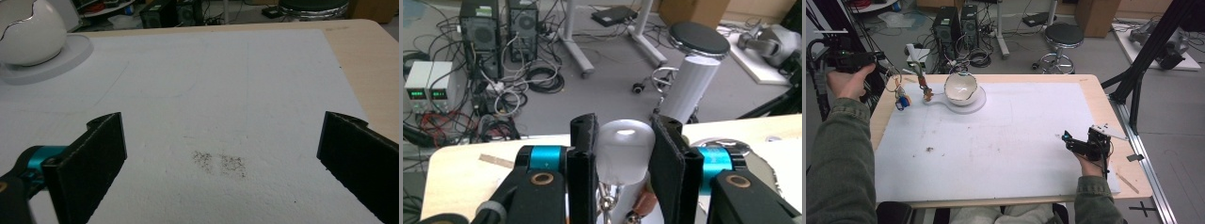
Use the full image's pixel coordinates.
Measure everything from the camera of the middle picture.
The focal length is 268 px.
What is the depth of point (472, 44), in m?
1.31
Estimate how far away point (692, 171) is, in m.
0.07
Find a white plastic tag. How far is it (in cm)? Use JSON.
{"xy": [622, 153], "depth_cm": 10.1}
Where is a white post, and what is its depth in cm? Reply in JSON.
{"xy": [694, 88], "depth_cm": 16.6}
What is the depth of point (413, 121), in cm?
119.2
